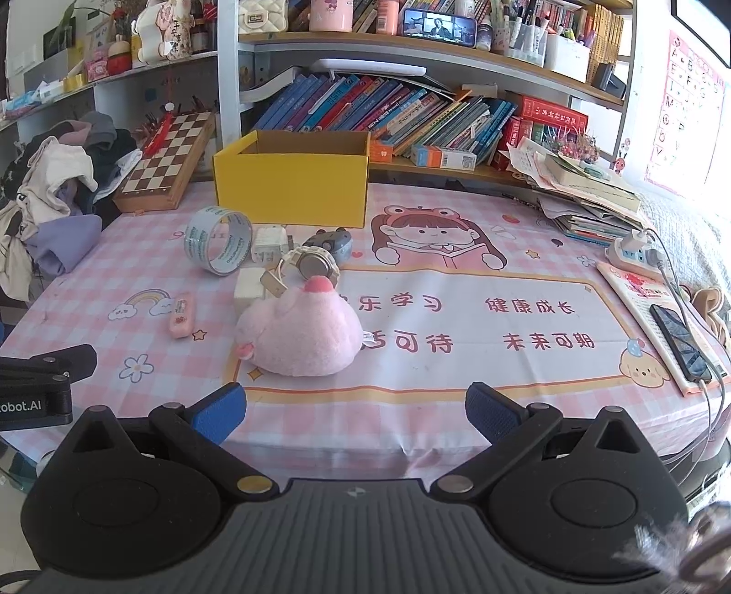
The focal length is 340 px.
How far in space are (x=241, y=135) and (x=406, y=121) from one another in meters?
0.378

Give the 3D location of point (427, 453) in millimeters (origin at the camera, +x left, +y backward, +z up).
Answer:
(-60, -250, -120)

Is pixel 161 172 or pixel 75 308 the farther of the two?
pixel 161 172

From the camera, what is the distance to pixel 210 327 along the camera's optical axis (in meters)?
0.343

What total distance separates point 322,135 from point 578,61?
0.622 metres

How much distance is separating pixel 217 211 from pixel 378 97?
51.0 cm

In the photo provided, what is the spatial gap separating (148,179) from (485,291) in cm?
63.9

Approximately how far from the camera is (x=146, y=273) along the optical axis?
41.3cm

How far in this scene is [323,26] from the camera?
0.497 metres

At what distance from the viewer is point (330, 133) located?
2.049 feet

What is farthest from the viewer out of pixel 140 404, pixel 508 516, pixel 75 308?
pixel 75 308

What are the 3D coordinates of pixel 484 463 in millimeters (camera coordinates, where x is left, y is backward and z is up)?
(-28, -62, -33)

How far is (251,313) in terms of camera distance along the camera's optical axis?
0.917 feet

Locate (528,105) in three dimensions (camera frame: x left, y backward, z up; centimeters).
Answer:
(-44.3, -67.1, 50.1)

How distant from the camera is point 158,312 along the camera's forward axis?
0.356 metres

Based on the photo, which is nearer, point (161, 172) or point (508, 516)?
point (508, 516)

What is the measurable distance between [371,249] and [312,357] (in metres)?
0.256

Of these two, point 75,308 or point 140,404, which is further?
point 75,308

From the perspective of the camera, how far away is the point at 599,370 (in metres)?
0.316

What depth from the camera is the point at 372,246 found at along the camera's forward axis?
1.601 ft

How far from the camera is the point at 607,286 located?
0.454m

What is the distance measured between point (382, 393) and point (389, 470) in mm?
68

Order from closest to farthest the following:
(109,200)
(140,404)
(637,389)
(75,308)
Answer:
(140,404) → (637,389) → (75,308) → (109,200)
